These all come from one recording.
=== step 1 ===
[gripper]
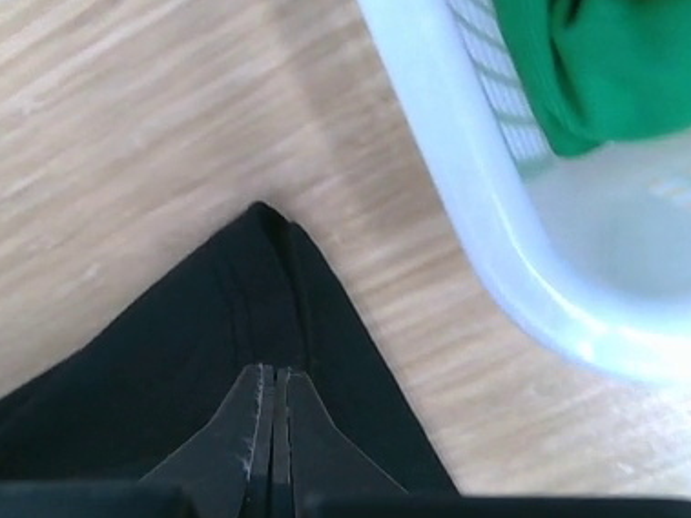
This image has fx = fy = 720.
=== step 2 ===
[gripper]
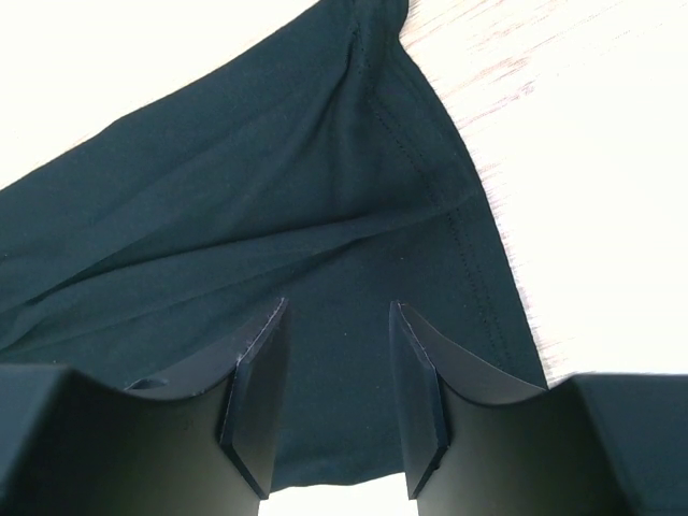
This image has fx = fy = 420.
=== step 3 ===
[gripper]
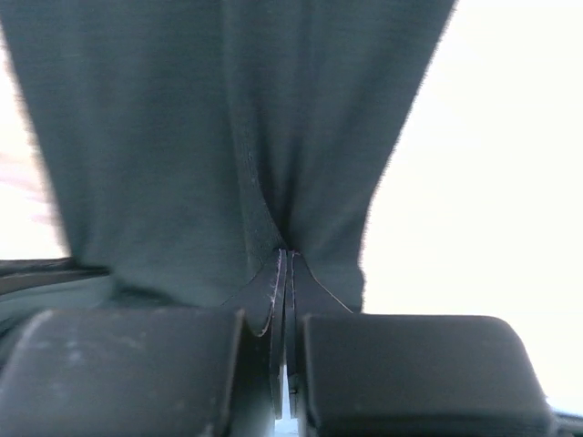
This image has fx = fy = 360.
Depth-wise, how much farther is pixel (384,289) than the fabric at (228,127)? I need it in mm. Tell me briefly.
40 millimetres, approximately.

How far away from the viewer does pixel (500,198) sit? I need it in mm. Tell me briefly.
Somewhere near 154 millimetres.

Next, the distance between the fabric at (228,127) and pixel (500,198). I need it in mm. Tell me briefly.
Straight line: 119 millimetres.

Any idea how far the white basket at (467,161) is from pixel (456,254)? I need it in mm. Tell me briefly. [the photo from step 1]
About 109 millimetres, straight-line.

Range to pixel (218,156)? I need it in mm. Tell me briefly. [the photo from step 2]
248 millimetres, roughly.

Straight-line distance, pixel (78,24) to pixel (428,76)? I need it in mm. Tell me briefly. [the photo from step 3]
My estimate is 125 millimetres.

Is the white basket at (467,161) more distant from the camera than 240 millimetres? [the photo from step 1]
no

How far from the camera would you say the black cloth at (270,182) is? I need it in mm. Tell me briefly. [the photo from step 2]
Maybe 242 millimetres.

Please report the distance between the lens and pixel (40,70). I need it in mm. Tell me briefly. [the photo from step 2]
It's roughly 279 millimetres from the lens.

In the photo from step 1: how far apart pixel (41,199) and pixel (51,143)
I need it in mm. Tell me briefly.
They're about 20 millimetres apart.

